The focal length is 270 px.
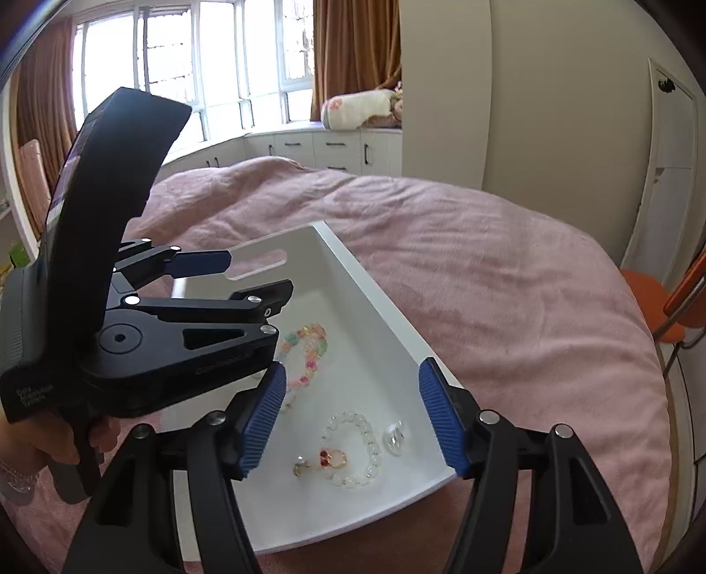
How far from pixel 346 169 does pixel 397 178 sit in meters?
1.056

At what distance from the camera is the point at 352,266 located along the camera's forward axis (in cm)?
23.8

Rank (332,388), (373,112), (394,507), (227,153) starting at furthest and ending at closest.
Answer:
(227,153) → (373,112) → (332,388) → (394,507)

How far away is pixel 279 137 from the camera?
5.583 ft

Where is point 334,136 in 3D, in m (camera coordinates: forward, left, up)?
(1.520, 0.121, 0.997)

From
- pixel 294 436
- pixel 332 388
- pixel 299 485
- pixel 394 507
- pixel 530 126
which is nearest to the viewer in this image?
pixel 394 507

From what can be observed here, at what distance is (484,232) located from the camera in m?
0.444

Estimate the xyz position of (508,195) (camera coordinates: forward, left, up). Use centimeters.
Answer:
(101.7, -69.4, 43.7)

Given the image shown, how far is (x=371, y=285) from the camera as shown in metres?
0.215

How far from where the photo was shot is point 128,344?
65 mm

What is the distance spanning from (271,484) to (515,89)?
4.358 ft

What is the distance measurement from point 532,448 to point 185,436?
11.6 centimetres

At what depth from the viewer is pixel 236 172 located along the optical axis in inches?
26.91

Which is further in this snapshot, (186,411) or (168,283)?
(168,283)

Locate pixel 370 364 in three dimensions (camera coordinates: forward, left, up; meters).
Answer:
(0.258, -0.017, -0.069)

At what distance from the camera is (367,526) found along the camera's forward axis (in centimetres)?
14.8

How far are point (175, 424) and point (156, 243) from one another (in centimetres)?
48.5

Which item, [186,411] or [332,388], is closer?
[186,411]

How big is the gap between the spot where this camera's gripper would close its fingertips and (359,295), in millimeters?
99

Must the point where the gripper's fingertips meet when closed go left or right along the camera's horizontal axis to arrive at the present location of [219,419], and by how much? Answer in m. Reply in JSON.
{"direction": "left", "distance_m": 0.045}

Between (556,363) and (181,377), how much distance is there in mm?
326

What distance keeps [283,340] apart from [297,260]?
0.324 ft

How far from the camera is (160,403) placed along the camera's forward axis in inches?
2.71

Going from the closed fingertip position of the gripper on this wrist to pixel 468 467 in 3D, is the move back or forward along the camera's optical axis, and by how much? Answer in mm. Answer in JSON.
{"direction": "back", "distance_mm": 65}

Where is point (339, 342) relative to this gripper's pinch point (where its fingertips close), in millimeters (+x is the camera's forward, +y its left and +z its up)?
(169, 17, -18)

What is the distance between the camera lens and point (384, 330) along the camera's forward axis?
193mm
